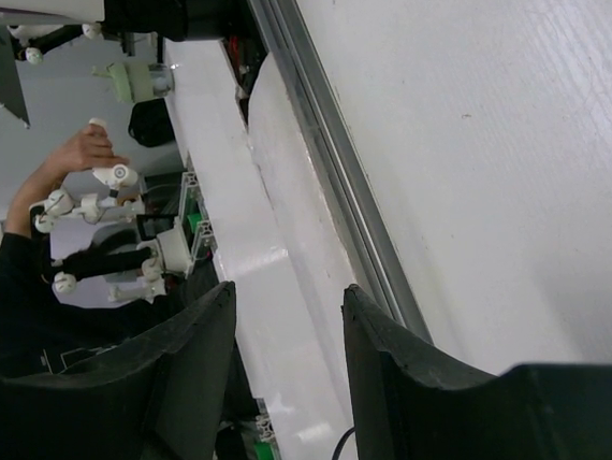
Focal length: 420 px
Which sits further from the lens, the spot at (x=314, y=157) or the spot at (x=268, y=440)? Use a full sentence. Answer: When the spot at (x=268, y=440) and the spot at (x=314, y=157) are compared by camera distance, the farther is the spot at (x=268, y=440).
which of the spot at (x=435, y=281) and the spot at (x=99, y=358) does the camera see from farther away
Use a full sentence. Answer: In terms of distance to the camera, between the spot at (x=435, y=281) and the spot at (x=99, y=358) the larger belongs to the spot at (x=435, y=281).
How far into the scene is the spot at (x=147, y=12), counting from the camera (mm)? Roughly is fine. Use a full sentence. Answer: In this image, the depth of the spot at (x=147, y=12) is roughly 436 mm.
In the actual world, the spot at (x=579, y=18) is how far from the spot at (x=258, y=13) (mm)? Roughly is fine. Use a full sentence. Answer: A straight line from the spot at (x=579, y=18) to the spot at (x=258, y=13) would be 339 mm long.
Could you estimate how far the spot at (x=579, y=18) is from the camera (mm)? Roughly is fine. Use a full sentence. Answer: The distance between the lens and the spot at (x=579, y=18) is 172 mm.
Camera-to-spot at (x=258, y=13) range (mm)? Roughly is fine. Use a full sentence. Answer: From the viewpoint of this photo, the spot at (x=258, y=13) is 437 mm away.
